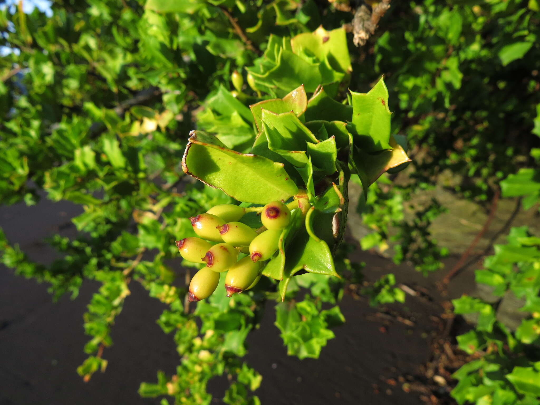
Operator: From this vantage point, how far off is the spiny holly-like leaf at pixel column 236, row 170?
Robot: 89 mm
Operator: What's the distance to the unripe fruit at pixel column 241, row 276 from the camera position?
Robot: 80 mm
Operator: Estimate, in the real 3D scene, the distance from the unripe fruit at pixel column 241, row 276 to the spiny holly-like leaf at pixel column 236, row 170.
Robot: 25 mm
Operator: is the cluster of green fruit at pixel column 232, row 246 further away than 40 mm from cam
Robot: yes
